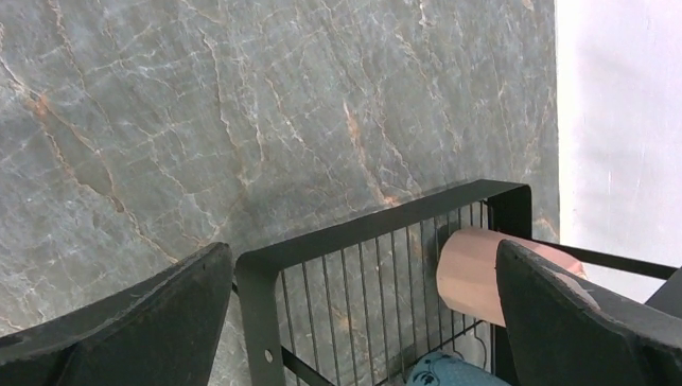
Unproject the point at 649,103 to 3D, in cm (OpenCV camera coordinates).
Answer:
(36.0, -10.5, 51.2)

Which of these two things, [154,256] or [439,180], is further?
[439,180]

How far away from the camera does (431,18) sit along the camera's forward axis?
0.41 metres

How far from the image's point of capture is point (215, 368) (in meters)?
0.33

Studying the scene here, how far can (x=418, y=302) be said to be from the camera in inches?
17.42

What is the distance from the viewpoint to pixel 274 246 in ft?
1.01

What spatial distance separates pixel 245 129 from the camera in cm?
31.8

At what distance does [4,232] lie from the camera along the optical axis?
24.5 cm

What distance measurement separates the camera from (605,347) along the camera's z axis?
0.08 metres

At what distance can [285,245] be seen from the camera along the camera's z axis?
0.31 metres

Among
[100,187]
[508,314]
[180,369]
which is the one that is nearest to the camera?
[180,369]

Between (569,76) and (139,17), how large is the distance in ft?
1.66

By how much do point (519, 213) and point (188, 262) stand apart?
37.4 centimetres

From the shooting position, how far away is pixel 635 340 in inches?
2.78

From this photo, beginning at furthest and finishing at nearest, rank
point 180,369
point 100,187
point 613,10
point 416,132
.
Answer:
point 613,10 → point 416,132 → point 100,187 → point 180,369

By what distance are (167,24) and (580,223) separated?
1.871 feet

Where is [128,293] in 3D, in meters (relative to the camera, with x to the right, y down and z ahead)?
(-0.047, 0.022, 0.104)

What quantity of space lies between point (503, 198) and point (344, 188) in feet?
0.56

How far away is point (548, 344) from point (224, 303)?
0.307ft

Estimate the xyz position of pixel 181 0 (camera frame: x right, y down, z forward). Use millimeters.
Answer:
(-96, -117, 284)

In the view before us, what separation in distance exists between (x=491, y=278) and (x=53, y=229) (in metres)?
0.31

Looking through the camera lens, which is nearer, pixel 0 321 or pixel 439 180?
pixel 0 321

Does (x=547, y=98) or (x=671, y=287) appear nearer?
(x=671, y=287)
